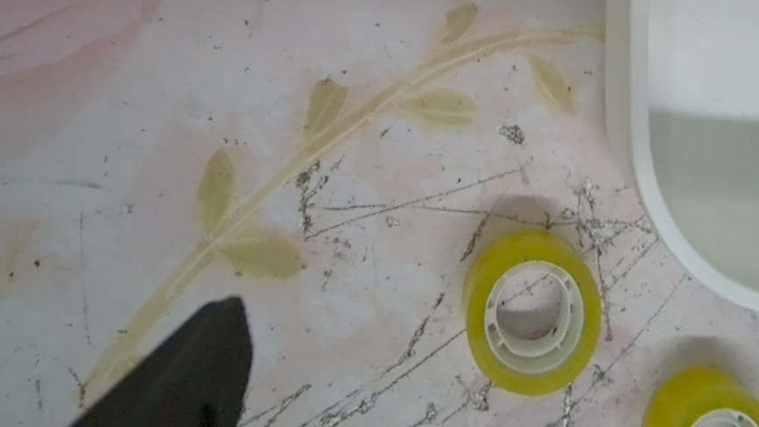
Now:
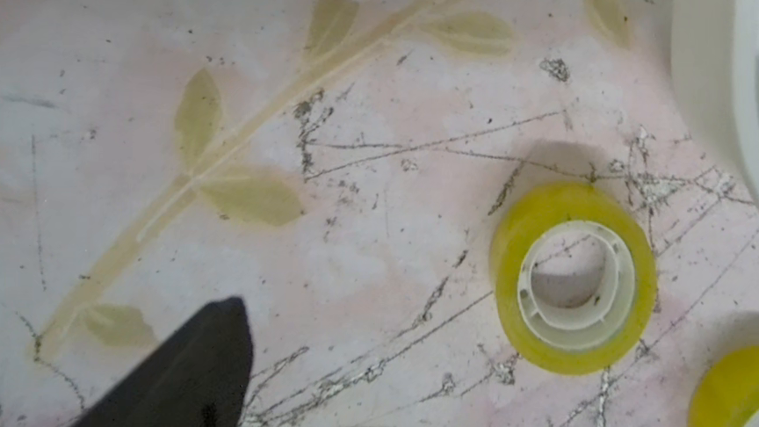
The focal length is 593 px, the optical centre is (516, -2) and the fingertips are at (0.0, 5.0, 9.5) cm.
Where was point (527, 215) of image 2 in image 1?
[492, 259]
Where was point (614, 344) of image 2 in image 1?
[569, 367]
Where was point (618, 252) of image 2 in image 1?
[569, 287]
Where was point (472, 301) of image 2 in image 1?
[449, 338]
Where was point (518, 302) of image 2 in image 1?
[486, 335]
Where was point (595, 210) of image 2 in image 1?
[548, 252]
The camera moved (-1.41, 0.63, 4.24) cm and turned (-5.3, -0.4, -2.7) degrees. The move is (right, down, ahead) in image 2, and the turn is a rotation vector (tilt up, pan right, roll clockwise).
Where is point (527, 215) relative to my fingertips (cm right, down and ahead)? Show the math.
In image 1: (492, 259)
Lens distortion: small
Without the rotation = (492, 259) rotated by (5.3, 0.4, 2.7) degrees = (486, 195)
Parallax in x = 486 − 527 = -41 px
Pixels from centre = 486 − 516 = -30 px
Depth = (focal length × move right − pixels from centre × move ahead) / parallax = (593 × (-1.41) − (-30) × 4.24) / (-41) = (-836.13 − (-127.2)) / (-41) = -708.93 / (-41) = 17.3 cm
Right of the camera ≈ 0.3 cm
Down from the camera ≈ 5.9 cm
Offset = (right, down, depth) − fingertips = (0.3, 5.9, 17.3) − (0.0, 5.0, 9.5) = (0.3, 0.9, 7.8) cm
Between the fingers? no
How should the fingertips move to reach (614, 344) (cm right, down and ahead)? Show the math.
In image 1: (569, 367)
Lens distortion: small
Without the rotation = (569, 367) rotated by (5.3, 0.4, 2.7) degrees = (555, 297)
Parallax in x = 555 − 614 = -59 px
Pixels from centre = 555 − 516 = 39 px
Depth = (focal length × move right − pixels from centre × move ahead) / parallax = (593 × (-1.41) − 39 × 4.24) / (-59) = (-836.13 − 165.36) / (-59) = -1001.49 / (-59) = 17.0 cm
Right of the camera ≈ 2.8 cm
Down from the camera ≈ 9.3 cm
Offset = (right, down, depth) − fingertips = (2.8, 9.3, 17.0) − (0.0, 5.0, 9.5) = (2.8, 4.3, 7.5) cm
Between the fingers? no
